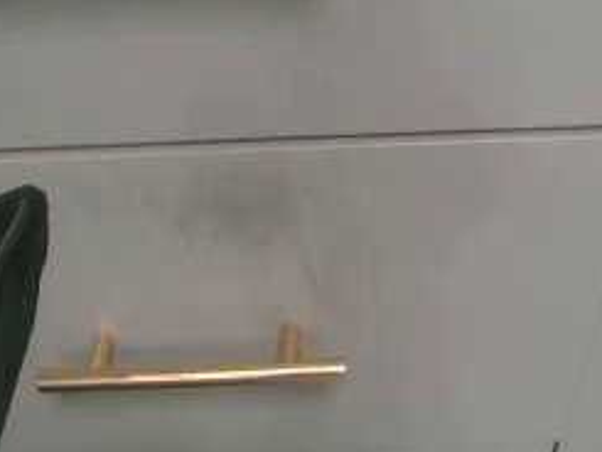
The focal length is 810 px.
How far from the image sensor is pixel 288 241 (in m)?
0.336

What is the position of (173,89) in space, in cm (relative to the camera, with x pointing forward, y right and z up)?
(28.5, -4.6, 4.8)

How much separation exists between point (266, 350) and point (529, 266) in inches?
5.06

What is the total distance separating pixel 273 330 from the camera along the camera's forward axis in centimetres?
37.4

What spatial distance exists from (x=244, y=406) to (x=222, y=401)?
0.041 feet

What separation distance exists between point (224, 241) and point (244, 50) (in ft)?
0.298

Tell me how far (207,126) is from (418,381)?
18.5 centimetres

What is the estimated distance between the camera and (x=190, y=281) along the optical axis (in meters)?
0.350

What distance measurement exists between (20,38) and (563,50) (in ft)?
0.611

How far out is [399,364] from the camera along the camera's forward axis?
0.395m

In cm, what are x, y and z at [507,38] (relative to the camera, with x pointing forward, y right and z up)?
(27.5, 7.1, 6.4)

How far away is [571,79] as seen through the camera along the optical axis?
0.944 ft

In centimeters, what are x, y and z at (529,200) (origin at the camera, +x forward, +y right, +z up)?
(32.5, 9.3, 1.0)

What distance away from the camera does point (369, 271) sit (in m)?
0.349

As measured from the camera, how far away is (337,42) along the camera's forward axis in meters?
0.274

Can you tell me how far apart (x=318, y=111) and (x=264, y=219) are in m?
0.057

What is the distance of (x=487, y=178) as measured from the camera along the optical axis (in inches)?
12.44

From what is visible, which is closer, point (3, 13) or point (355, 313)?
point (3, 13)

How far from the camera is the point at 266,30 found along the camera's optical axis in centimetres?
27.0
